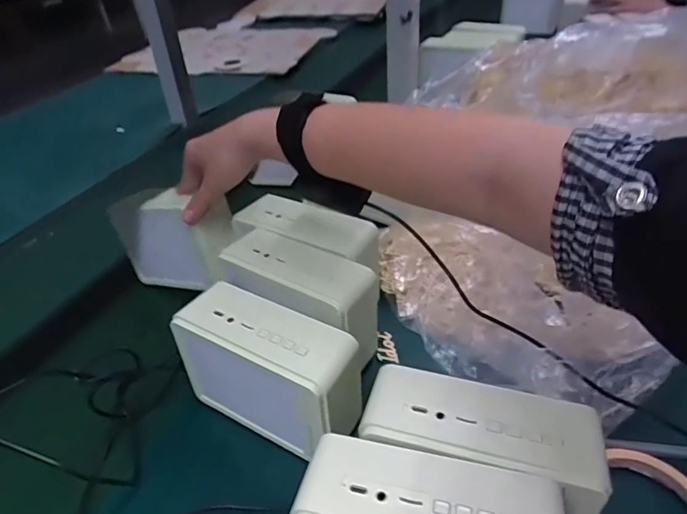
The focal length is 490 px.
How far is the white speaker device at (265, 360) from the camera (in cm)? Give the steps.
Edge pixels: (174, 314), (359, 418)
Real size ≈ 16.6 cm
Size in the image = √((359 - 174)² + (418 - 314)²) = 212 px
Distance from the camera = focal length · real size / size in the image = 490 · 16.6 / 212 = 38.4 cm
